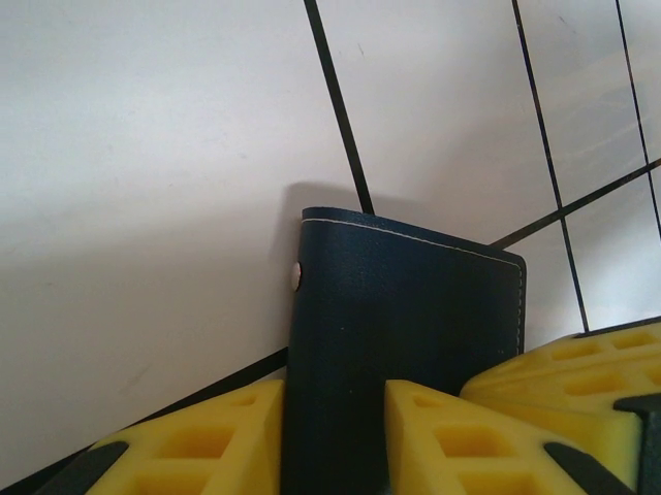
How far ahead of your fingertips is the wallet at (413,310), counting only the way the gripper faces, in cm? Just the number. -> 1.1
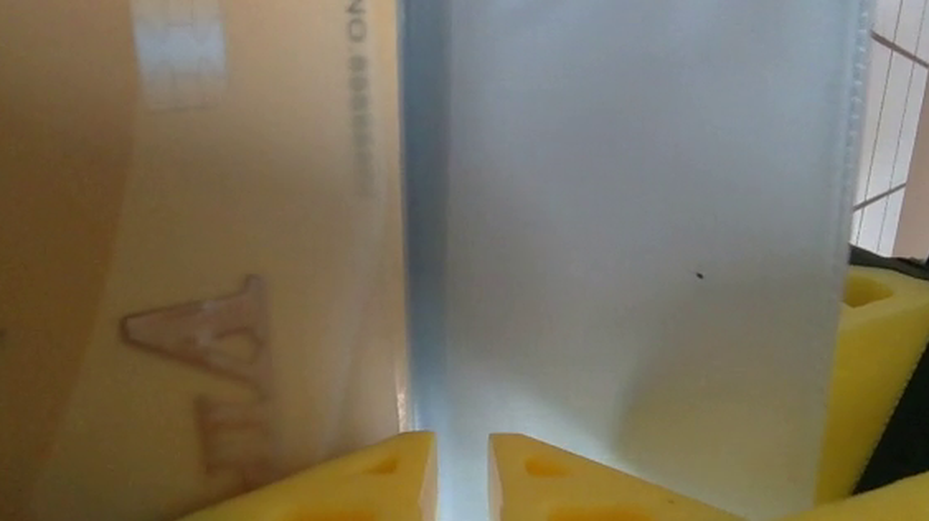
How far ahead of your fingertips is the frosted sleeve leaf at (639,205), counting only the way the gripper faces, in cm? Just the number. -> 0.7
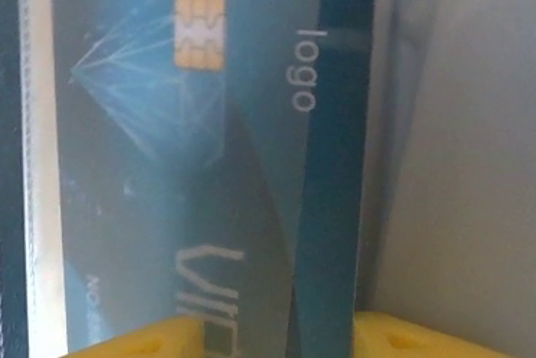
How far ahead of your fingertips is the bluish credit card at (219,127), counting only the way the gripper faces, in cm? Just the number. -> 0.7
